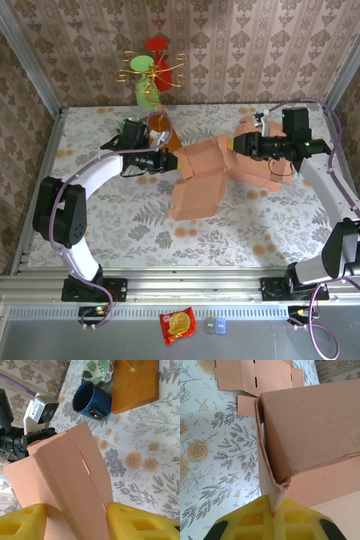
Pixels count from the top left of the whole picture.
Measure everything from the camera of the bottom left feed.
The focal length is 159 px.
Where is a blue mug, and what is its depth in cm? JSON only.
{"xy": [92, 401], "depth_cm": 39.6}
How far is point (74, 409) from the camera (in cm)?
44.9
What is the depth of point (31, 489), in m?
0.094
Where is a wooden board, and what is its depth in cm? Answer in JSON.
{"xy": [136, 377], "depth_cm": 38.3}
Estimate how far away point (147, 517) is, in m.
0.070
